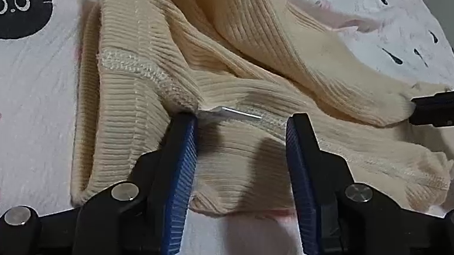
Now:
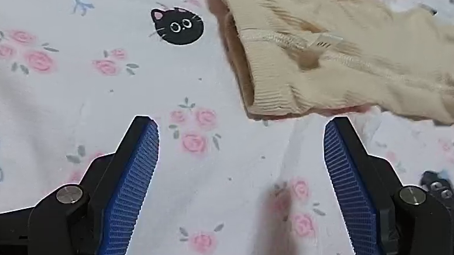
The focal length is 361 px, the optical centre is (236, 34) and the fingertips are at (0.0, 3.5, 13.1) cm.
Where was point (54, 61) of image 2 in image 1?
out of view
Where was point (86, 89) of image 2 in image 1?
out of view
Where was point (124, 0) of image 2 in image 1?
out of view
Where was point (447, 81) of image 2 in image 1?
[420, 165]
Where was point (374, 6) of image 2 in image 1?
[331, 38]
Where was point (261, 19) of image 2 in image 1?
[144, 33]
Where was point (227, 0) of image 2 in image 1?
out of view
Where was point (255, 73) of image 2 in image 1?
[102, 138]
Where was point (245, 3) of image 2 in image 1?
out of view
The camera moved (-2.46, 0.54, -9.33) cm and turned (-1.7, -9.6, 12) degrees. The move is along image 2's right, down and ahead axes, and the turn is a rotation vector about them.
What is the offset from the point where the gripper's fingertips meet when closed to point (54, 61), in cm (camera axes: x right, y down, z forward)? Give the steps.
Same point in image 1: out of view, so can't triangulate
Depth by eye ≈ 14.7 cm
Right of the camera ≈ -8.2 cm
Down from the camera ≈ 1.2 cm
Offset = (right, down, depth) - fingertips = (-8.2, 1.2, 14.7) - (0.0, 3.5, 13.1) = (-8.2, -2.3, 1.6) cm
Between the fingers? no
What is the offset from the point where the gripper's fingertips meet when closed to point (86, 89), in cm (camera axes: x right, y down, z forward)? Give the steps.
Same point in image 1: out of view, so can't triangulate
Depth by eye ≈ 14.5 cm
Right of the camera ≈ -6.5 cm
Down from the camera ≈ 2.3 cm
Offset = (right, down, depth) - fingertips = (-6.5, 2.3, 14.5) - (0.0, 3.5, 13.1) = (-6.5, -1.2, 1.4) cm
Between the fingers? no
